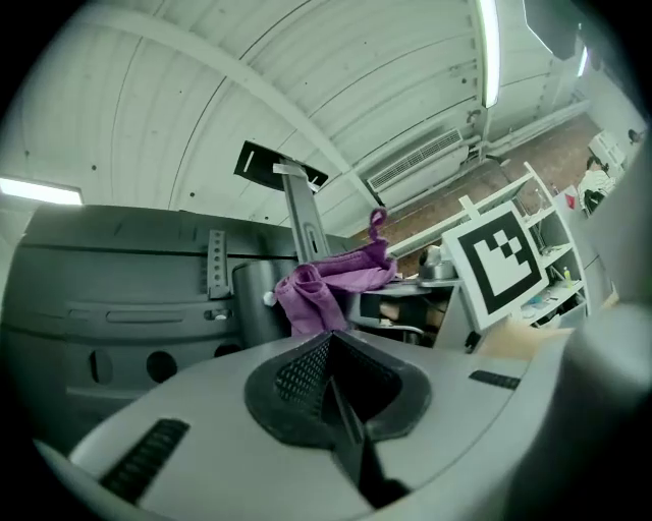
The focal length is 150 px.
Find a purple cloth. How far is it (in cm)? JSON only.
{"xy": [304, 293], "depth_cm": 12.0}
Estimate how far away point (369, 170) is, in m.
1.763
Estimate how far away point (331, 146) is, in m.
1.208
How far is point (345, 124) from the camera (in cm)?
116.5
